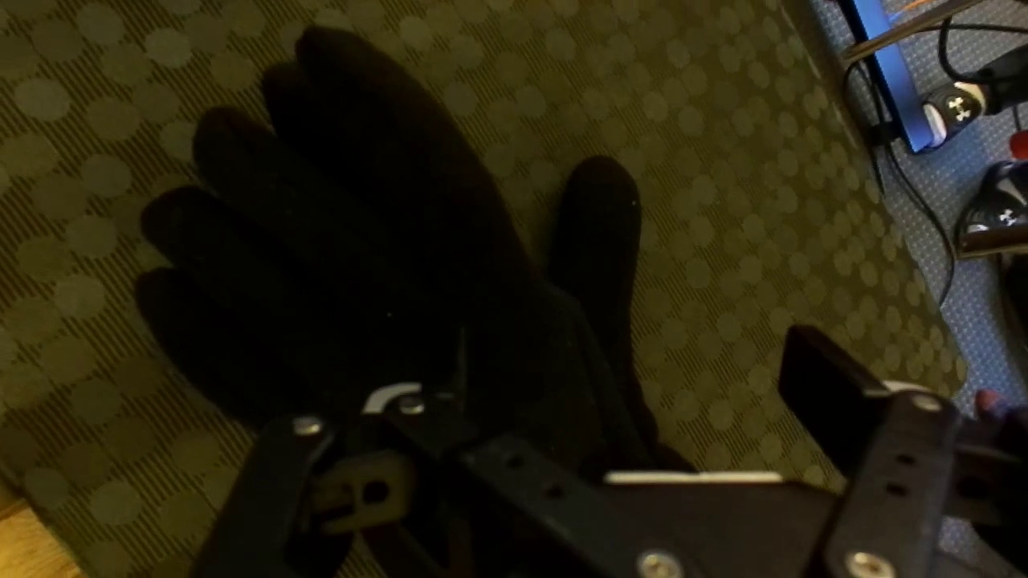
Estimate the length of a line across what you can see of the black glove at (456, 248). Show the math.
True span ~ 16.4 cm
Endpoints: (145, 210), (634, 271)
Span in pixels = sqrt((634 - 145)**2 + (271 - 210)**2) = 493 px
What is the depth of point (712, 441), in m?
0.27
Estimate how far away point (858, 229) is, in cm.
31.5
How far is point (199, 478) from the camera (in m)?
0.19
